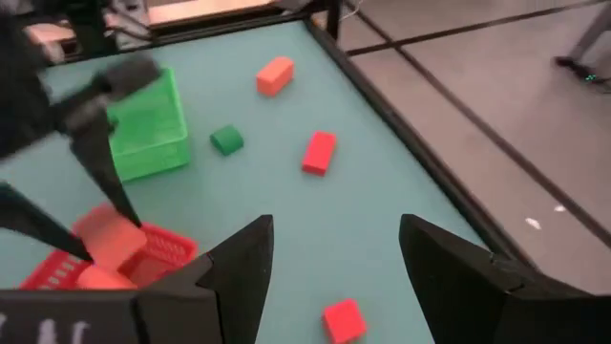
1. Sweeping a sheet leftward across the whole view, which ends up covered last: the red bar at <317, 159> or the green bar block at <225, 138>?
(a) the green bar block
(b) the red bar
(a)
2. Counting sideways only, which of the red bar at <317, 159> or the green bar block at <225, 138> sits farther from the left side of the frame?
(a) the red bar
(b) the green bar block
(a)
